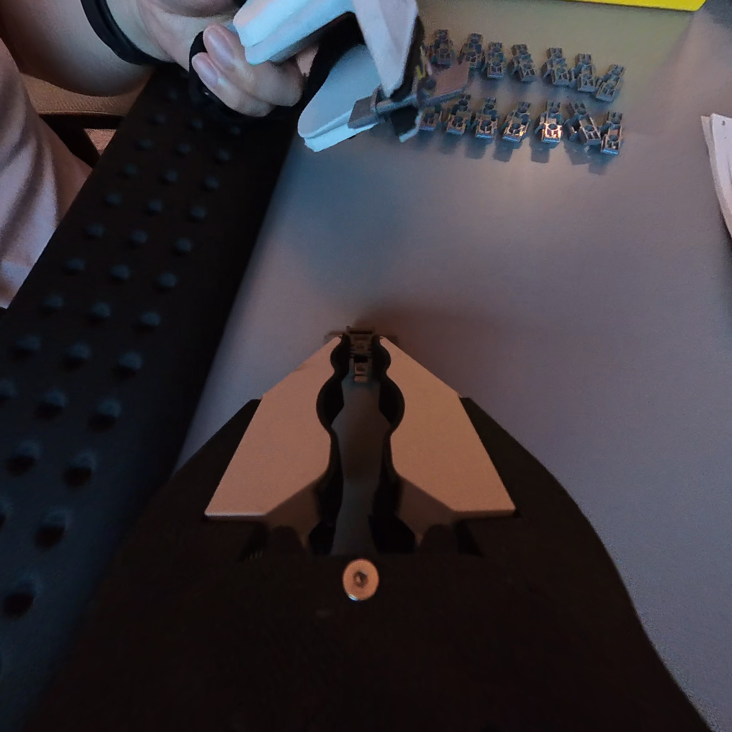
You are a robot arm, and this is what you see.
<question>Determine the distance from the surface at (86,0) to the surface at (277,264). Answer in inches.</question>
<answer>Roughly 6.8 inches.</answer>
<question>Need depth of the surface at (646,417) from the camera. Answer in inches.</question>
<answer>5.8 inches, roughly.</answer>
<question>Depth of the surface at (612,12) from the viewer (inches)?</question>
<answer>About 10.0 inches from the camera.</answer>
<question>Find the distance between the surface at (5,0) and the camera. Answer in inches.</question>
<answer>About 8.2 inches.</answer>
<question>How much distance separates the camera from the surface at (246,155) (inches)?</question>
<answer>It's about 7.1 inches away.</answer>
